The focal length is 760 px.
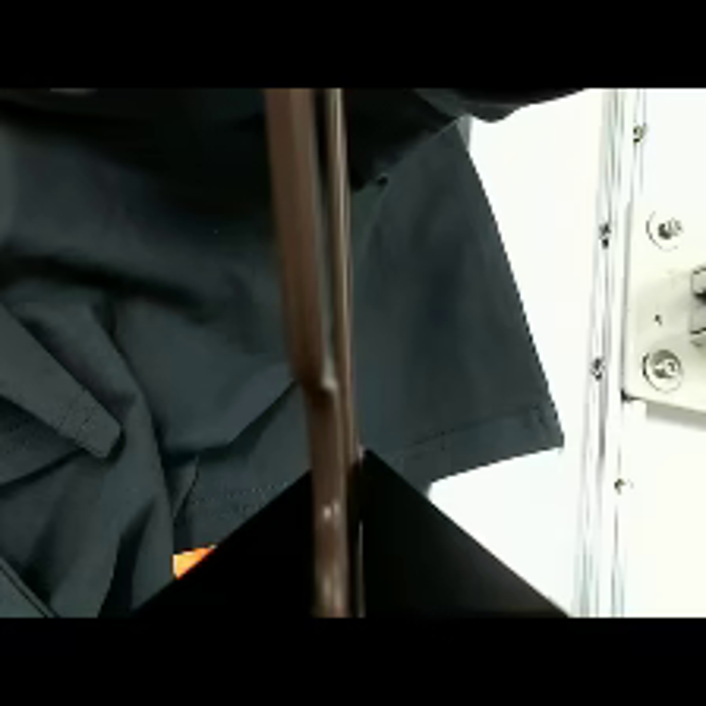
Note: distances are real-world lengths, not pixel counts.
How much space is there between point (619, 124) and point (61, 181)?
27.2cm

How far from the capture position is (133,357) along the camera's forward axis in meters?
0.292

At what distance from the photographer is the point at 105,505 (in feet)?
0.850

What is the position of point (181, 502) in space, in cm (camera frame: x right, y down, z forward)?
(-5.6, 5.2, 28.6)

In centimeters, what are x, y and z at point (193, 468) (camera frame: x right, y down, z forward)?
(-5.2, 3.9, 29.0)

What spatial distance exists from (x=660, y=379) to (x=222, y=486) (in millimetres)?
200

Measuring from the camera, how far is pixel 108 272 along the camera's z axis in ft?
0.950

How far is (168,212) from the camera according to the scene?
30.3cm

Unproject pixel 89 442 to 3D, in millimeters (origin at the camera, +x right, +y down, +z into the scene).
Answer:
(-82, 27, 259)

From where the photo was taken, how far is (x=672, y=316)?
34.9 cm

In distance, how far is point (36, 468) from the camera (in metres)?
0.269

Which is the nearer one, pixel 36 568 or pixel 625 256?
pixel 36 568

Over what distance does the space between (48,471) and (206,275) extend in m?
0.095

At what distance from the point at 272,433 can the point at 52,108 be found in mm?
152

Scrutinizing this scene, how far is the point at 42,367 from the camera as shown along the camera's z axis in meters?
0.263

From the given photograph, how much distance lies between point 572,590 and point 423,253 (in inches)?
6.29

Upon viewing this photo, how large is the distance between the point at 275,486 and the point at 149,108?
0.158m

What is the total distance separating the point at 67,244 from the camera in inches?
11.30

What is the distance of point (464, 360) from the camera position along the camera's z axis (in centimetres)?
33.3
